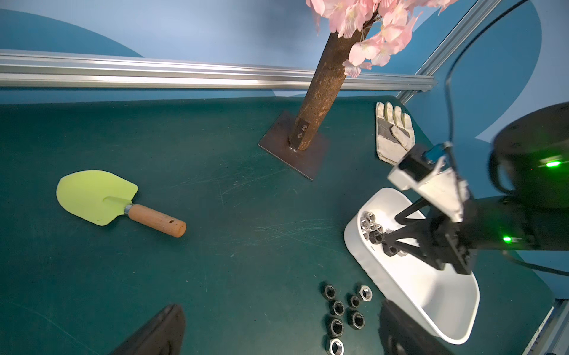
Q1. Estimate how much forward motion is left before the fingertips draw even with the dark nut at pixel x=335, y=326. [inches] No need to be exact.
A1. 5

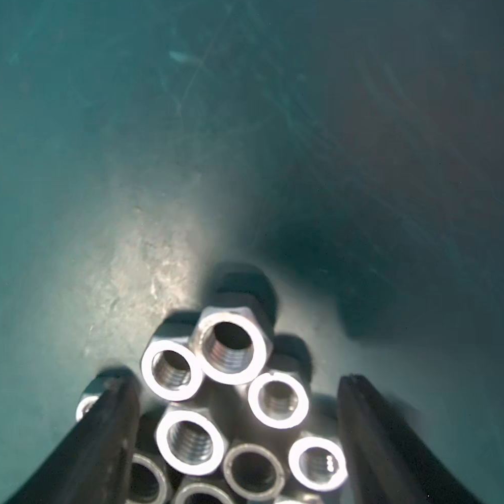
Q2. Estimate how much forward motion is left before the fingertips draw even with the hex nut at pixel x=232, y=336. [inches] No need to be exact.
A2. 1

